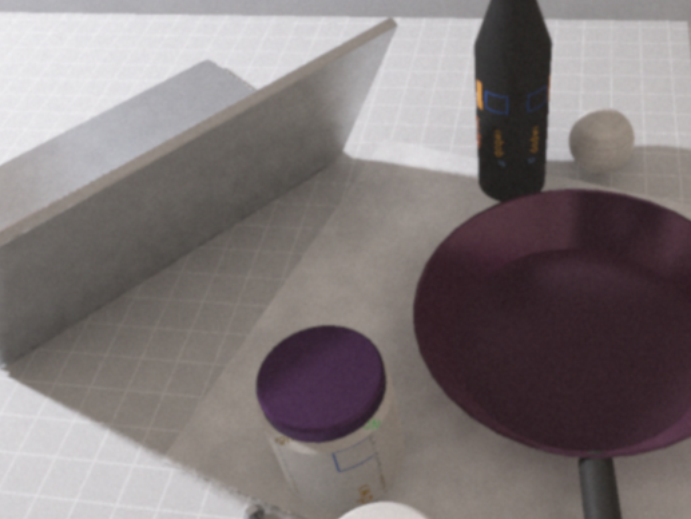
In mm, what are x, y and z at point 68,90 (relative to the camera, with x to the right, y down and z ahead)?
(-298, -183, 904)

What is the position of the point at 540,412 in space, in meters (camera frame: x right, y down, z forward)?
(0.135, 0.106, 0.535)

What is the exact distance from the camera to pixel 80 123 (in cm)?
83.6

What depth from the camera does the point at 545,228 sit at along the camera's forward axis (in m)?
0.629

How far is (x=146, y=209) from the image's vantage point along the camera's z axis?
0.551 m

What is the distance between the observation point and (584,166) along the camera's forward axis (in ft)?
2.227

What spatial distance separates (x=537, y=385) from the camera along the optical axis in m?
0.549

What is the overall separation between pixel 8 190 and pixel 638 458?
1.995ft

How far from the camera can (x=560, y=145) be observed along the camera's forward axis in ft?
2.389

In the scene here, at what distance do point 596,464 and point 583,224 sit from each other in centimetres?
22.9

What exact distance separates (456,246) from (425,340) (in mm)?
93

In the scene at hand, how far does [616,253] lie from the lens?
620 mm

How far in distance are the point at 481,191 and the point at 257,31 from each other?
1.252 ft

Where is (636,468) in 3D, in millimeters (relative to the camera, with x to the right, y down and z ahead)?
(191, 137, 499)

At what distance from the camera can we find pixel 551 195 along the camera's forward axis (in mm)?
622

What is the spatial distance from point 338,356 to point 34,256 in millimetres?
194

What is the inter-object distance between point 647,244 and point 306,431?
1.059 feet

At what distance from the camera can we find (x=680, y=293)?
0.584 meters
